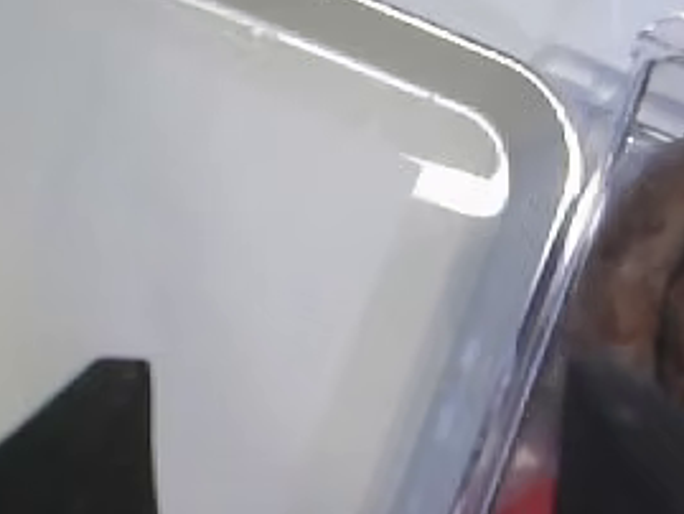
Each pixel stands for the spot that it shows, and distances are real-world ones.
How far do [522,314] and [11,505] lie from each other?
9.07 inches

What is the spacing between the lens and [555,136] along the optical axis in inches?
12.75

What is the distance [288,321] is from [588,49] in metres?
0.114

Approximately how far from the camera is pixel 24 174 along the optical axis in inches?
12.59

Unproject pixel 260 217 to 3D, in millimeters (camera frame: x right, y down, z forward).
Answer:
(-22, -11, 329)

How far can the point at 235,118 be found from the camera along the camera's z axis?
0.329m

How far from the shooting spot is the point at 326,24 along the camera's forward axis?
326mm

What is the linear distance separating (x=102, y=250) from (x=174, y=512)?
7.0 centimetres

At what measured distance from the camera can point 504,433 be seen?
0.981 feet

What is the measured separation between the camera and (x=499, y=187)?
0.340 metres

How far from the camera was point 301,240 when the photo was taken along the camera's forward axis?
331 millimetres

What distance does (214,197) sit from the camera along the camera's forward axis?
1.074 feet

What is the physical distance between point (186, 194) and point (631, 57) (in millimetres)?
131

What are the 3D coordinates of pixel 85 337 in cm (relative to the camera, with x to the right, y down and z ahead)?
(-6.6, 2.0, 32.1)

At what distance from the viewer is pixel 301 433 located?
1.078 ft

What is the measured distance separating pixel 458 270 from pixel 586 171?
0.044 meters

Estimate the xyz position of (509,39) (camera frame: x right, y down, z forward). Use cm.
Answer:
(4.7, -6.1, 34.2)

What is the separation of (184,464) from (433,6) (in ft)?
0.459
